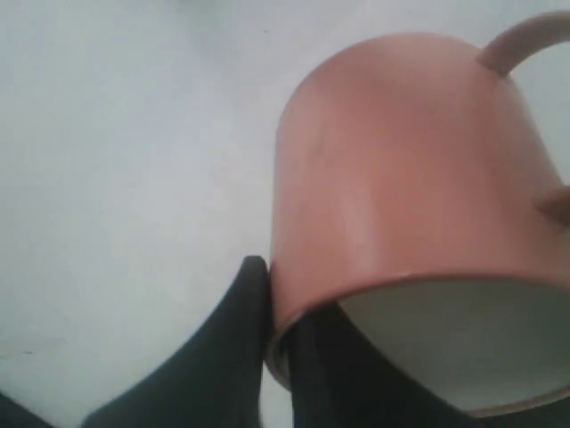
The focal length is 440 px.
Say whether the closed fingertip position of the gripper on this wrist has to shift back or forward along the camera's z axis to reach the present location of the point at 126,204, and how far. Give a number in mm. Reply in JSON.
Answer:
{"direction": "forward", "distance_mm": 156}

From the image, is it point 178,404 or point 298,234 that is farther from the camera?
point 298,234

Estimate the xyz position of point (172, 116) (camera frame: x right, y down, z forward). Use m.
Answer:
(-0.070, -0.050, 0.276)

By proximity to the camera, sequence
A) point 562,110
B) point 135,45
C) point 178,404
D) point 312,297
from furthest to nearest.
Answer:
point 562,110 → point 135,45 → point 312,297 → point 178,404

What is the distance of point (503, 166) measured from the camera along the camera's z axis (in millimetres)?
92

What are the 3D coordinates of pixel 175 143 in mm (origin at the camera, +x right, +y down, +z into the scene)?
(-69, -34, 279)

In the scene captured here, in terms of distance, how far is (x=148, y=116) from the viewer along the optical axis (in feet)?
0.89

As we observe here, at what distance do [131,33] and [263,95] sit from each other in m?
0.09

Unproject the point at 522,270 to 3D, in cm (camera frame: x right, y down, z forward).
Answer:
(4.2, 1.3, 7.7)

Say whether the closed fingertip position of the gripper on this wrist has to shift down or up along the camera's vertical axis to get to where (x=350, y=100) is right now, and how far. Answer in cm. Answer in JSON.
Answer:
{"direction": "up", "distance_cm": 5.5}

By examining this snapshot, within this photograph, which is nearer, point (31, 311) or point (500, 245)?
point (500, 245)

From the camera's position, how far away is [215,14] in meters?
0.27

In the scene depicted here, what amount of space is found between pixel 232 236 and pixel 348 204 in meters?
0.22

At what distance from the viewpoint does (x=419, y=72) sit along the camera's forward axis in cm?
10.7

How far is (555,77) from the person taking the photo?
37.3 centimetres

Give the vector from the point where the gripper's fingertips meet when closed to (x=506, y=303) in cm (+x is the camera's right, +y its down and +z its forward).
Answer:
(6.4, -0.1, 0.7)

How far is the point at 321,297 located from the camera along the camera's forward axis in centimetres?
8.8

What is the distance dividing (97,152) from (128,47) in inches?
2.54

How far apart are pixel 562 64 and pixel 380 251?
1.249 ft

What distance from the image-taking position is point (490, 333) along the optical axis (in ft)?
0.43

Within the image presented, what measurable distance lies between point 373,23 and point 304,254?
0.26 meters

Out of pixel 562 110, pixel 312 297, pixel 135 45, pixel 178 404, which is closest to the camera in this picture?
pixel 178 404

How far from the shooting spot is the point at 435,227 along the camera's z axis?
8.2 centimetres

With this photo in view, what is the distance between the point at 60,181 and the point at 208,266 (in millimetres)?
106

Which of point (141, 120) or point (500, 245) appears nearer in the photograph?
point (500, 245)

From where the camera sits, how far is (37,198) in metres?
0.26

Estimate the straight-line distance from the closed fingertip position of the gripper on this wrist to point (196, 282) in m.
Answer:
0.19
